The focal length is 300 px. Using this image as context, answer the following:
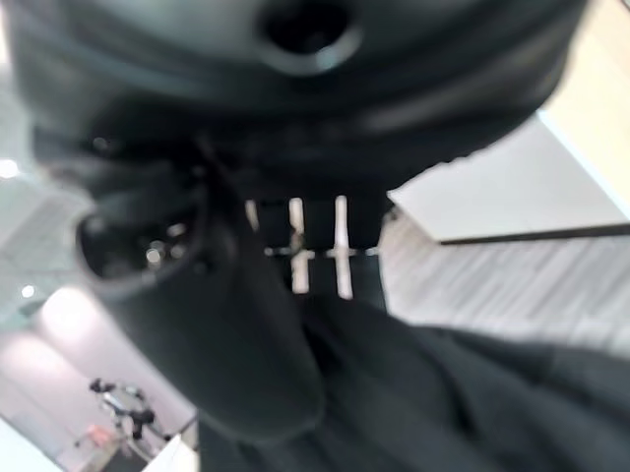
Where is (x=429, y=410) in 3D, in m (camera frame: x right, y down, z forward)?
(0.040, 0.056, 0.103)

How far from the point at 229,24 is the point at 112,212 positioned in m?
0.048

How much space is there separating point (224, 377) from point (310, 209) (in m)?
0.070

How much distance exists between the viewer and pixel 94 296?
0.071 metres

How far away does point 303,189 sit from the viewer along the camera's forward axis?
0.082 meters

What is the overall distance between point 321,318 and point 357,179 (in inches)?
2.38

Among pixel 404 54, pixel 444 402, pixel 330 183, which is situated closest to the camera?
pixel 404 54

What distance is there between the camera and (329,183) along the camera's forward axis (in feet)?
0.257

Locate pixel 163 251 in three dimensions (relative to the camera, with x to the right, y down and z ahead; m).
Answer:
(-0.034, 0.001, 0.068)

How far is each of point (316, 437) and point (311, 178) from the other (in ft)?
0.290

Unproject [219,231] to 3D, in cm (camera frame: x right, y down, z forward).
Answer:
(-2.2, -0.4, 6.8)

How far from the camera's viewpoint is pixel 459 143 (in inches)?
2.66

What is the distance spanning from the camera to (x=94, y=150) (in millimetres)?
62

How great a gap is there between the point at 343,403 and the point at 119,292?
0.260ft

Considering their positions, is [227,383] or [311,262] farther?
[311,262]

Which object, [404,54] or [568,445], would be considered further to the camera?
[568,445]

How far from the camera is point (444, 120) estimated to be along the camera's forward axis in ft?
0.204

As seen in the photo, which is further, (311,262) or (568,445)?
(311,262)

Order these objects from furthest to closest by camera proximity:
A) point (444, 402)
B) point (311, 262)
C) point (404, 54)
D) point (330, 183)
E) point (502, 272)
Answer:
point (502, 272) → point (311, 262) → point (444, 402) → point (330, 183) → point (404, 54)

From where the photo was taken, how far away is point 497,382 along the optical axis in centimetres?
10.7

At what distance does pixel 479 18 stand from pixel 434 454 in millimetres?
115

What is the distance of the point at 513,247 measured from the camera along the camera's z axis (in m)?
1.321

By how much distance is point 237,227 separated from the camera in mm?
72
